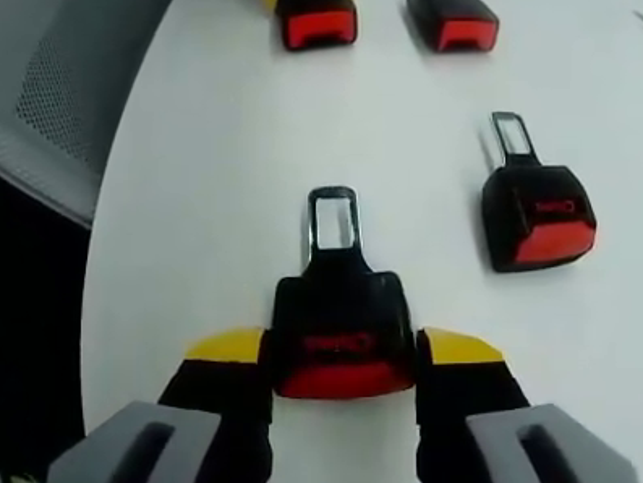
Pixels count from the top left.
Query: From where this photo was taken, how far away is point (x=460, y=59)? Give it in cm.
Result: ~20 cm
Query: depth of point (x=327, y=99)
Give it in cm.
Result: ~19 cm
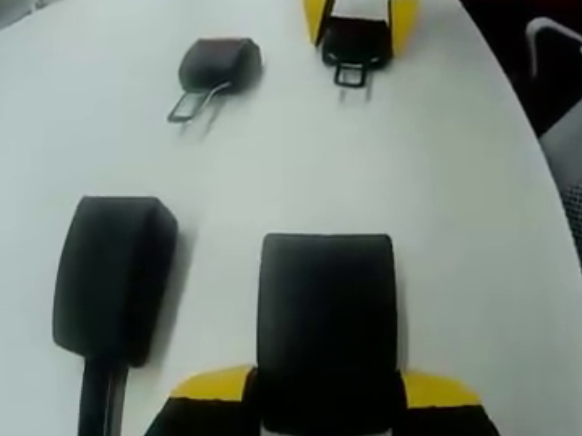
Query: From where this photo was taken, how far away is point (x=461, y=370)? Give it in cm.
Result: ~12 cm
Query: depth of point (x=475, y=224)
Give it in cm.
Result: ~16 cm
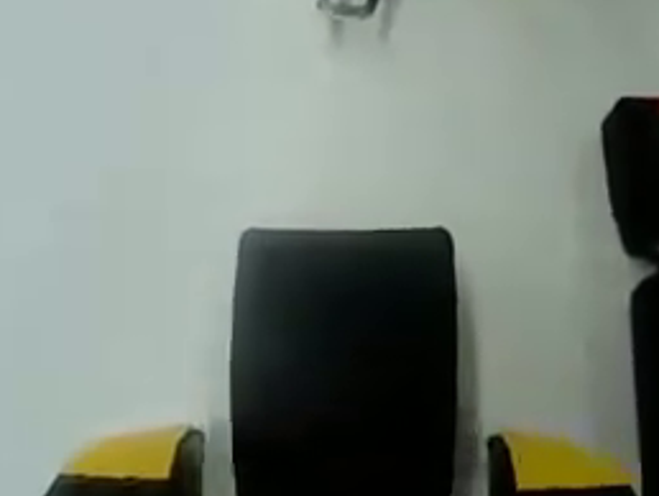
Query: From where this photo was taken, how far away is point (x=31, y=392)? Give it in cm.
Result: ~14 cm
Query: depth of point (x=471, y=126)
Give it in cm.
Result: ~16 cm
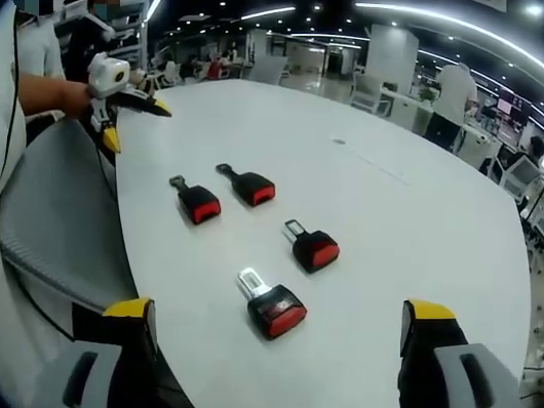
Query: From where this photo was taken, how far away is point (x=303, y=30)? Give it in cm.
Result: ~464 cm
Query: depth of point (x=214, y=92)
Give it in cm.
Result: ~115 cm
